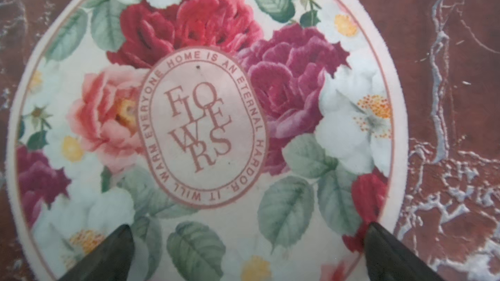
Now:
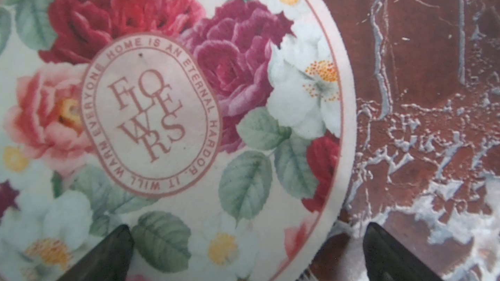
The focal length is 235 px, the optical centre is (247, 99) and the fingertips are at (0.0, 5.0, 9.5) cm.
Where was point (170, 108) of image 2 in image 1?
[219, 122]
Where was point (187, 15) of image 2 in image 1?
[245, 34]
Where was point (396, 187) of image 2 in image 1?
[448, 240]
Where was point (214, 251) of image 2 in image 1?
[246, 274]
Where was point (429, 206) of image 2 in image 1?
[485, 267]
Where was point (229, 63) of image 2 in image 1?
[281, 85]
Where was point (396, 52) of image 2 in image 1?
[455, 95]
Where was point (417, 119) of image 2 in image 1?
[475, 168]
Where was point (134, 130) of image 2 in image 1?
[183, 138]
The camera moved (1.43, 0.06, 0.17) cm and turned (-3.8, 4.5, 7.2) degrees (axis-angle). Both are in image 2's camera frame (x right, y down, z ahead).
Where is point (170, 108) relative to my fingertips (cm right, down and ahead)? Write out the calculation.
In image 1: (219, 122)
Lens distortion: small
With the camera's turn undone = (219, 122) rotated by (3.8, -4.5, -7.2) degrees = (202, 111)
Disparity in x = 202 - 170 = 32 px
Pixels from centre = 202 - 247 = -45 px
Depth = (focal length * move right - pixels from centre * move ahead) / disparity = (235 * 1.43 - (-45) * 0.17) / 32 = (336.05 - (-7.65)) / 32 = 343.7 / 32 = 10.7 cm
Right of the camera = (x - centre x) * depth / focal length = (170 - 247) * 10.7 / 235 = -3.5 cm
Down from the camera = (y - centre y) * depth / focal length = (108 - 99) * 10.7 / 235 = 0.4 cm
From the fingertips = (right, down, depth) - fingertips = (-3.5, 0.4, 10.7) - (0.0, 5.0, 9.5) = (-3.5, -4.6, 1.2) cm
Would closing now pinch that exact spot? no
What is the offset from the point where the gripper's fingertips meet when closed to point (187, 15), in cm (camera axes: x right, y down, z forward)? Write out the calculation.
In image 1: (245, 34)
Lens distortion: small
With the camera's turn undone = (245, 34) rotated by (3.8, -4.5, -7.2) degrees = (217, 18)
Disparity in x = 217 - 187 = 30 px
Pixels from centre = 217 - 247 = -30 px
Depth = (focal length * move right - pixels from centre * move ahead) / disparity = (235 * 1.43 - (-30) * 0.17) / 30 = (336.05 - (-5.1)) / 30 = 341.15 / 30 = 11.4 cm
Right of the camera: about -2.9 cm
Down from the camera: about -3.8 cm
From the fingertips = (right, down, depth) - fingertips = (-2.9, -3.8, 11.4) - (0.0, 5.0, 9.5) = (-2.9, -8.8, 1.9) cm
Would closing now pinch that exact spot? no
